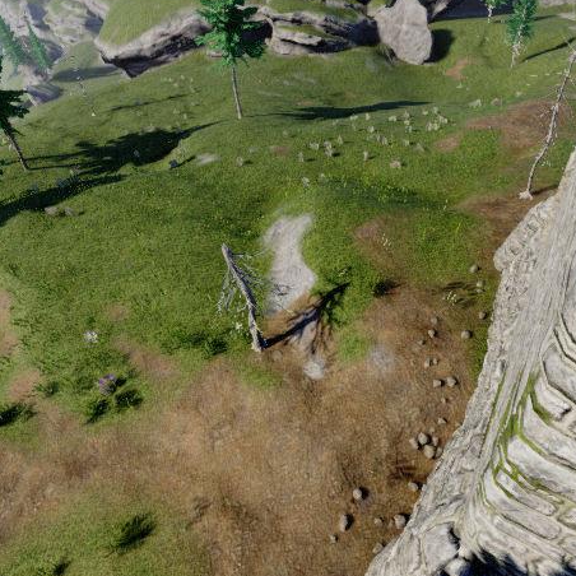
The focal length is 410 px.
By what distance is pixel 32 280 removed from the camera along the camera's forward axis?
20.3 metres

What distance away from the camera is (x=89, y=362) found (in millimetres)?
16411

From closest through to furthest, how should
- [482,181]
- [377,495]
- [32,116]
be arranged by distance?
[377,495], [482,181], [32,116]

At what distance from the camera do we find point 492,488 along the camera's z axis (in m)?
5.59

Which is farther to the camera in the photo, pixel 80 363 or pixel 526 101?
pixel 526 101

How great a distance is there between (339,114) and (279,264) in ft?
85.1

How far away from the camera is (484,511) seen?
6.05 metres

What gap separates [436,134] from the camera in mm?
26346

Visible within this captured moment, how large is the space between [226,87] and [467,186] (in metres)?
33.8

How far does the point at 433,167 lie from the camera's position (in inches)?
904

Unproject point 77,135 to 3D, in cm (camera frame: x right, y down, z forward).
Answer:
(-1947, -1440, 3867)

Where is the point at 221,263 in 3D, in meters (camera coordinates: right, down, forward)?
(-3.00, -1.25, 19.15)

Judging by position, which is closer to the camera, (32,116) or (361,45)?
(361,45)

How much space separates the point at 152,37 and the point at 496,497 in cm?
6712

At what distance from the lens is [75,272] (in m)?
20.3

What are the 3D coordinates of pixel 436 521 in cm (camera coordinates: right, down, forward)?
(275, 422, 768)

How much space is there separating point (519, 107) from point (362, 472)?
88.8ft

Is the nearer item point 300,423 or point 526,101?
point 300,423

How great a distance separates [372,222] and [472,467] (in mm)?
10949

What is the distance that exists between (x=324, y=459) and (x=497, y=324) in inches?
256

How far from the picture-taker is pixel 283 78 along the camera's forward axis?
46.9 m

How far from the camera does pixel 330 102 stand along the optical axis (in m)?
42.8

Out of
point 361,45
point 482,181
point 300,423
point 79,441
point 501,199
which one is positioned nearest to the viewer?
point 300,423
